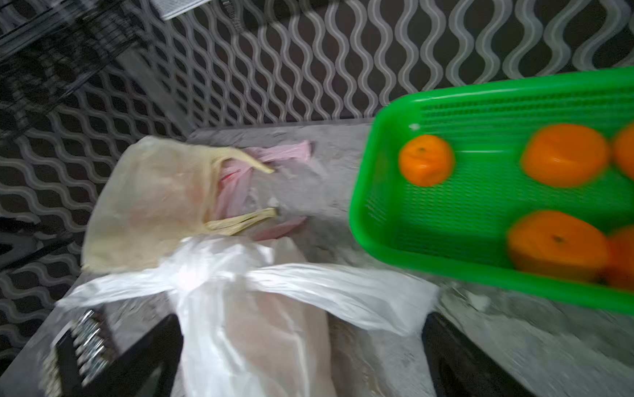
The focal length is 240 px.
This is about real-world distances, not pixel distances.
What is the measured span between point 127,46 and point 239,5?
395 mm

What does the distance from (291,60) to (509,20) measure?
0.392 metres

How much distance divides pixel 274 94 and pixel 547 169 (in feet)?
1.832

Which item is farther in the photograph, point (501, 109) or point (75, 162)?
point (75, 162)

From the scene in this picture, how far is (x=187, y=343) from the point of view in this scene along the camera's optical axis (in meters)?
0.208

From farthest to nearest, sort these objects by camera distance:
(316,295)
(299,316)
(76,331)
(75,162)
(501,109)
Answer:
(75,162), (76,331), (501,109), (299,316), (316,295)

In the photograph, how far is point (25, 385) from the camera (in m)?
0.449

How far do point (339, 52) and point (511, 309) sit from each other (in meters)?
0.478

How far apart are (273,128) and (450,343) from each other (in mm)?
641

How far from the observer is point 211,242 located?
0.254 metres

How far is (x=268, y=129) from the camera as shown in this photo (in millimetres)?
672

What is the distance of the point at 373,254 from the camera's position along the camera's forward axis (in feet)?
0.922

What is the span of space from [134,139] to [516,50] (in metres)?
0.951

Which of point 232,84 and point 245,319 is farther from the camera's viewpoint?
point 232,84

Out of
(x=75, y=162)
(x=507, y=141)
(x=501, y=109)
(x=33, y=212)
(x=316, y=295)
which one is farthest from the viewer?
(x=75, y=162)

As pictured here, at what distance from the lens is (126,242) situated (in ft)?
1.609

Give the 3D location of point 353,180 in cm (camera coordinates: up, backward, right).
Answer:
(3.2, -46.8, 6.7)

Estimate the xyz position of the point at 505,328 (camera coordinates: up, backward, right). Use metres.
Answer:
(-0.131, -0.280, 0.204)

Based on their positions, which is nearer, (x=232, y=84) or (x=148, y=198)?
(x=148, y=198)

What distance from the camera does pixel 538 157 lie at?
13.05 inches

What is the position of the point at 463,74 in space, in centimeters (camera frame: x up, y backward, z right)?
(21.3, -45.5, 26.9)

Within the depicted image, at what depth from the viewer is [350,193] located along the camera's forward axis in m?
0.452

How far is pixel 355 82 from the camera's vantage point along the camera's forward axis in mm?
534
